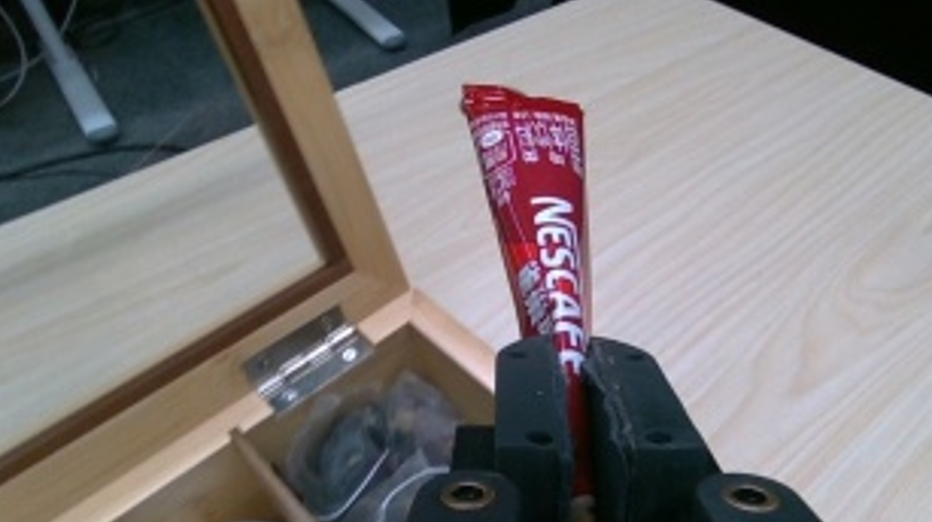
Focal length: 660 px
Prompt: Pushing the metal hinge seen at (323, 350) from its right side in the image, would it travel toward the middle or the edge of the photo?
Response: the edge

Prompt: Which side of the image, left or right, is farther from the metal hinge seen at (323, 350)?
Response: right

